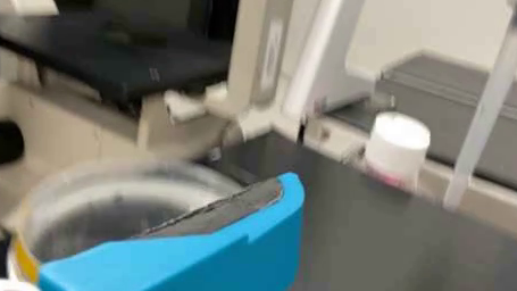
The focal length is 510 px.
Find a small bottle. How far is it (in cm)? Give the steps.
Pixel: (397, 148)
Edge pixels: (367, 140), (424, 157)
Size in pixels = √((424 − 367)² + (157 − 140)²) = 59 px
Actual size ≈ 4.0 cm
Depth = focal length × actual size ÷ size in pixels = 510 × 4.0 ÷ 59 = 34.6 cm
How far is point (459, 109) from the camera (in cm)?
60.4
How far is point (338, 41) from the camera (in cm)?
42.6
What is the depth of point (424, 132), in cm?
36.8
